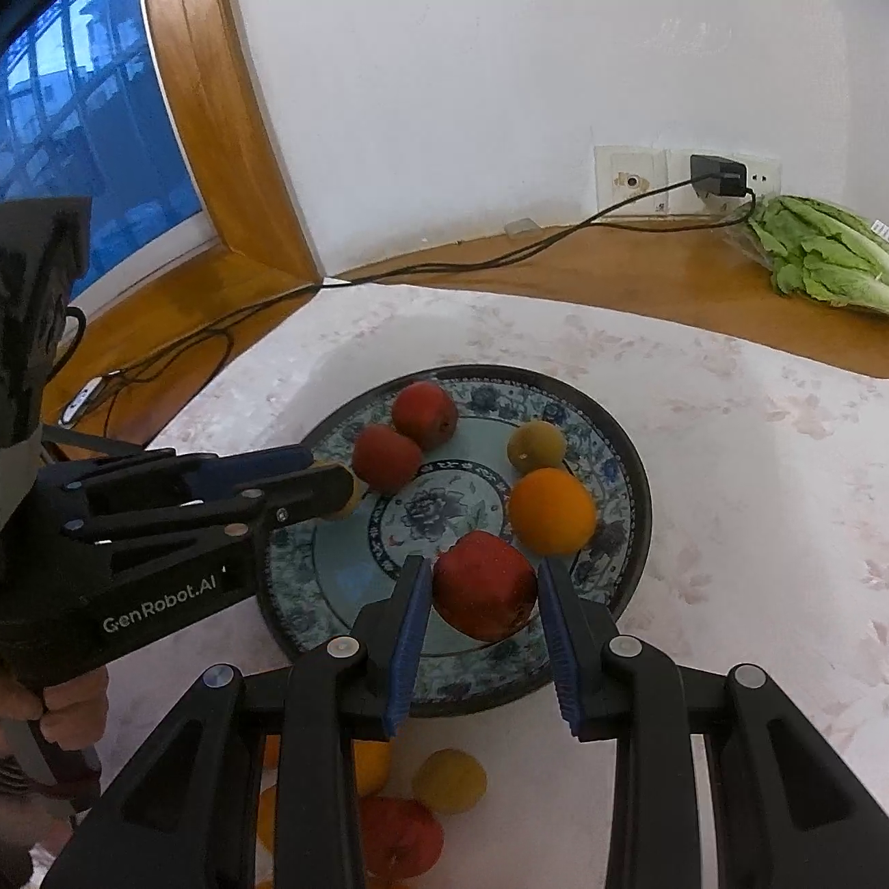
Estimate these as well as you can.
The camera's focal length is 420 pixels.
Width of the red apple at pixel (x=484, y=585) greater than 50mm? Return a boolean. False
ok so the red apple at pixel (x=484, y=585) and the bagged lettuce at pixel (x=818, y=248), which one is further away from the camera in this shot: bagged lettuce
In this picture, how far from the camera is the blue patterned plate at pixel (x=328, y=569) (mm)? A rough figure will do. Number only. 175
